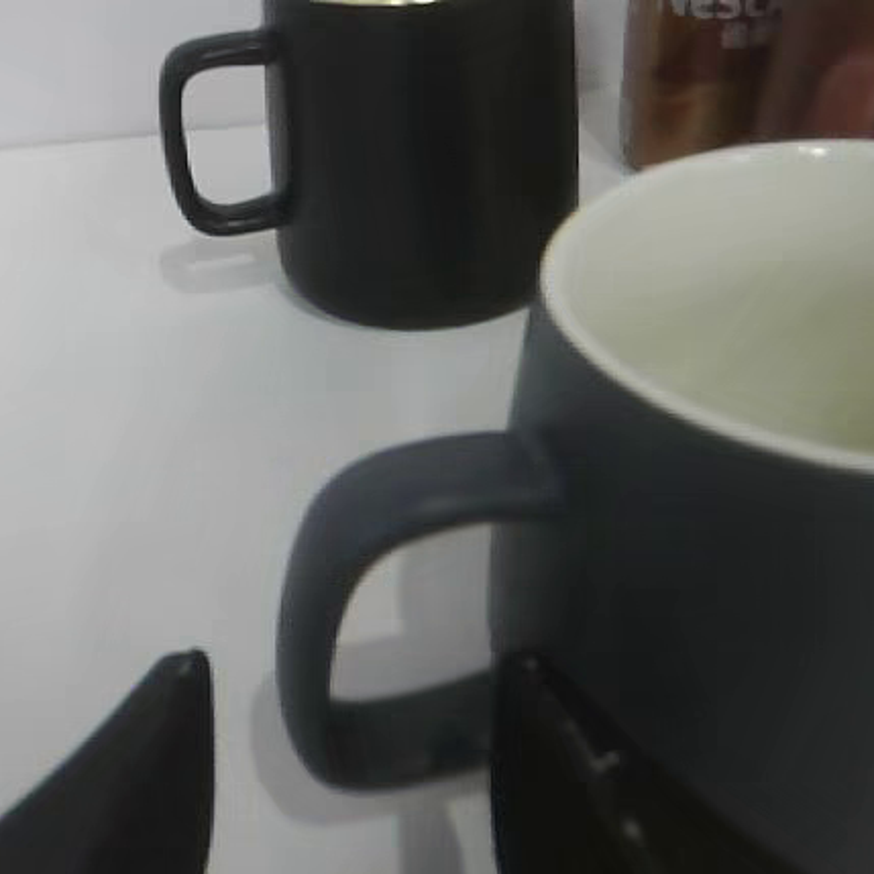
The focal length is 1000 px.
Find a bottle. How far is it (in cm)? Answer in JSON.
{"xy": [695, 51], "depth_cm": 31.4}
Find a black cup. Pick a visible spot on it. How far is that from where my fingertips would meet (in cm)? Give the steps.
Where the fingertips would meet: at (349, 750), depth ~ 12.0 cm
Black cup: at (418, 113), depth ~ 24.5 cm
Forward = object depth - fingertip depth = 24.5 - 12.0 = 12.5 cm
Right of the fingertips ~ 2.0 cm
Down from the fingertips ~ -11.9 cm
Straight-line distance = sqrt(forward**2 + right**2 + down**2) = sqrt(12.5**2 + 2.0**2 + (-11.9)**2) = 17.4 cm
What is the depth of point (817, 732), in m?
0.10
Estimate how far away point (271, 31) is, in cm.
25.7
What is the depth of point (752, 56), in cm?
30.8
